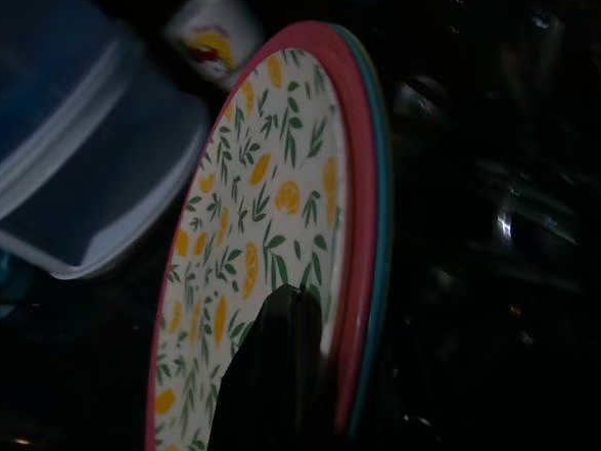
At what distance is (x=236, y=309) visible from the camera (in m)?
0.170

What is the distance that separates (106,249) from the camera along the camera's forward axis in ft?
1.273

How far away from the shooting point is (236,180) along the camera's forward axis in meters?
0.201

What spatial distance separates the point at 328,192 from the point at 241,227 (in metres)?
0.076

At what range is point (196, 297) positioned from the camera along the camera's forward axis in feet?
0.689

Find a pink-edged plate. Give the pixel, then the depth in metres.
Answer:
(264, 231), 0.164 metres

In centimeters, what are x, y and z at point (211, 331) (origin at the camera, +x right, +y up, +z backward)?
(-4.0, -4.8, -18.5)

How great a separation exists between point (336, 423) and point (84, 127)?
341 millimetres

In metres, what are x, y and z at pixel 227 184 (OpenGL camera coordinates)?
(-0.037, 0.021, -0.210)

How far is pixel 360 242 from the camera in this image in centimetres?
8.2

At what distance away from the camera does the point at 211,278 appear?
20.2 cm

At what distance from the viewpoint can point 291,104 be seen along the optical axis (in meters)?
0.156

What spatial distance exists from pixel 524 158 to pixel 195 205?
17.2 cm

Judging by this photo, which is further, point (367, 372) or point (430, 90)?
point (430, 90)

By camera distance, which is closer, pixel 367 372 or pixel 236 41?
pixel 367 372

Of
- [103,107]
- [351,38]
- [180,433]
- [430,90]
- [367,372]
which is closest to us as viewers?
[367,372]

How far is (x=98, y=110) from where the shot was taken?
341mm

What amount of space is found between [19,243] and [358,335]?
391 mm
